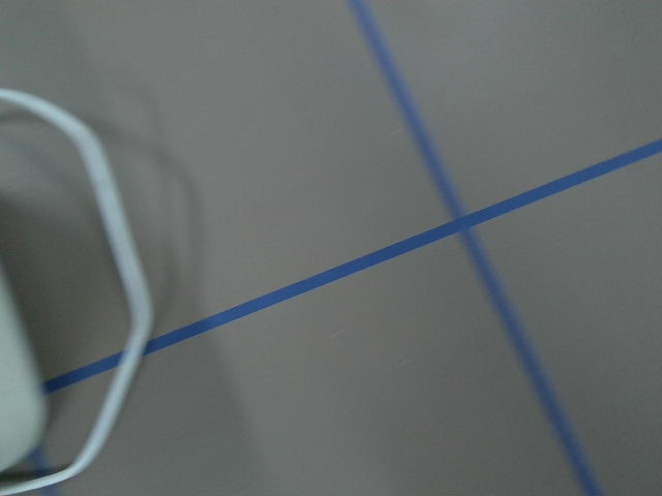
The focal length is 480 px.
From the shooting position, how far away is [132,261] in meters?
0.396

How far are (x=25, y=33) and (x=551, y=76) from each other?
45.1 centimetres

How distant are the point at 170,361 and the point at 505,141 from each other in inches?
12.84

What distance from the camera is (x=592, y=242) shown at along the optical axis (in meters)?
0.387

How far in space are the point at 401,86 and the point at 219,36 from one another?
160mm

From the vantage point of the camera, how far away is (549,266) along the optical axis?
15.17 inches

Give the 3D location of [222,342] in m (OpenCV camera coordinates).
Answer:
(-0.088, 0.075, 0.389)

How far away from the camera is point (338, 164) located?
0.395 meters

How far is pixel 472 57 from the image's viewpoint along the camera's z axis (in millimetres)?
398

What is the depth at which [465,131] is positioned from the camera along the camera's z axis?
393 mm

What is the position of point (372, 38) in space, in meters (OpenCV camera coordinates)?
(0.035, -0.177, 0.402)

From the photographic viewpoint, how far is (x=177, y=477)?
1.256 feet

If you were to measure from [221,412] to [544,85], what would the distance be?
0.375 meters

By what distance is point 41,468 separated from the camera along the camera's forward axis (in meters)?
0.384

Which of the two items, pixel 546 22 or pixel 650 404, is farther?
pixel 546 22

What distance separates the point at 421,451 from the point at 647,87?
13.78 inches

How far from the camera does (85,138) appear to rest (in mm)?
404

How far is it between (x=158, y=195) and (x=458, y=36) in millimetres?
282

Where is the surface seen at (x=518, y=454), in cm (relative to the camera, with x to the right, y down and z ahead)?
(14.6, 15.9, 37.4)
